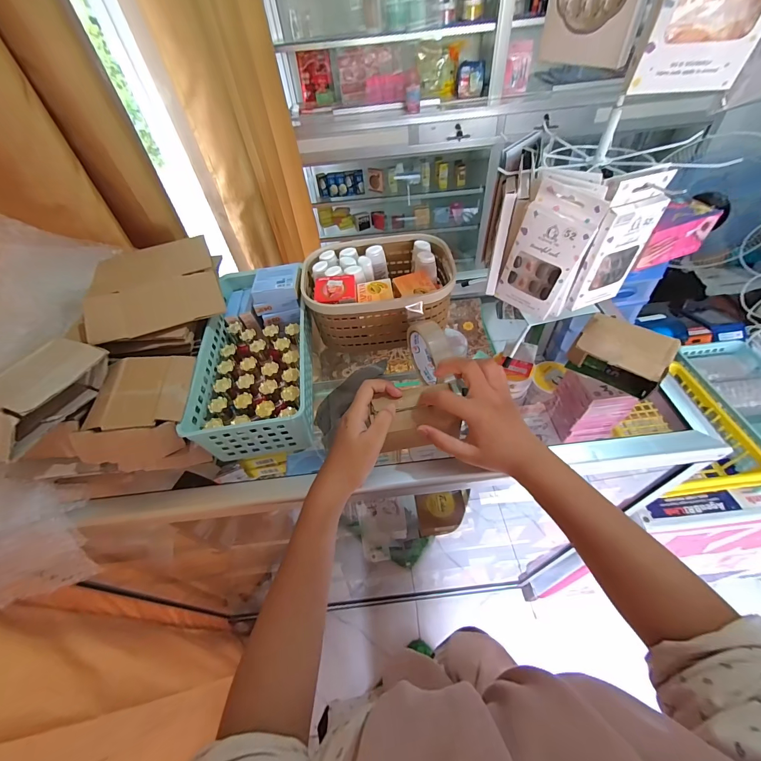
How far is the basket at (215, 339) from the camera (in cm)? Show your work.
Edge pixels: (244, 271), (244, 460)
True size: about 26.0 cm
Size in pixels = 460 - 271 = 189 px
Focal length: about 340 px
Distance from the camera = focal length * true size / size in pixels = 340 * 26.0 / 189 = 46.8 cm
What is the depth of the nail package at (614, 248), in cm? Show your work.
Edge pixels: (675, 170), (565, 308)
True size: about 19.2 cm
Size in pixels = sqrt((675 - 565)^2 + (308 - 170)^2) = 176 px
Distance from the camera = focal length * true size / size in pixels = 340 * 19.2 / 176 = 37.1 cm
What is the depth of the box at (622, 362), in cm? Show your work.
Edge pixels: (577, 336), (666, 374)
True size: about 12.5 cm
Size in pixels = sqrt((666 - 577)^2 + (374 - 336)^2) = 97 px
Distance from the camera = focal length * true size / size in pixels = 340 * 12.5 / 97 = 43.8 cm
